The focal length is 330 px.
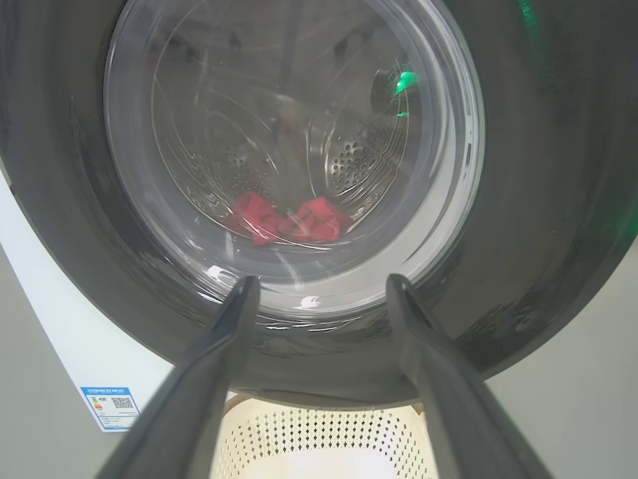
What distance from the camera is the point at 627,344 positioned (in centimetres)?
74.8

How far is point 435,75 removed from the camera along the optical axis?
308 mm

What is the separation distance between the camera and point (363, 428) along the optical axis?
1.615 feet

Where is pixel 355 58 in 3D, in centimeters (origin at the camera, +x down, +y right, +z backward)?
(-17.2, 3.5, -31.5)

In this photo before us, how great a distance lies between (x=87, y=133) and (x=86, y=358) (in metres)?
0.30

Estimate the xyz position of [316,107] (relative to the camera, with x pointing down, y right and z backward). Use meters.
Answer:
(-0.141, -0.002, -0.355)

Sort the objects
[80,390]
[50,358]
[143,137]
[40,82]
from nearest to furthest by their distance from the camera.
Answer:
[40,82], [143,137], [80,390], [50,358]

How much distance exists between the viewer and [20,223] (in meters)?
0.32

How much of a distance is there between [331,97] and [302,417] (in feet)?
1.45

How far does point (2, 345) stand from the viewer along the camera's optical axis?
0.69 m

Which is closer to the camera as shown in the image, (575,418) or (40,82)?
(40,82)

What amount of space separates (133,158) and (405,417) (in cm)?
47.1

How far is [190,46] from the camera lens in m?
0.30

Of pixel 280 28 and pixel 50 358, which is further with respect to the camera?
pixel 50 358

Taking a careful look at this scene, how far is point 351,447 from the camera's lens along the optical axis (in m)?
0.51

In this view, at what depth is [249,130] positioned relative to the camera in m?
0.37

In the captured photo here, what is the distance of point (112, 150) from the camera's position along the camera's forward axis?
0.31 meters

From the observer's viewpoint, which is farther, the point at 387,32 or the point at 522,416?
the point at 522,416

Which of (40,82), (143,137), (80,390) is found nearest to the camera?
(40,82)

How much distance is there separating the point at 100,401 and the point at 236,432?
0.21 meters

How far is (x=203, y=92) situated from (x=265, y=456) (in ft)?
1.70

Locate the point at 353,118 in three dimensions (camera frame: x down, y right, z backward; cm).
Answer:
(-12.9, 3.8, -35.5)

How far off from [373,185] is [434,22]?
0.542 ft
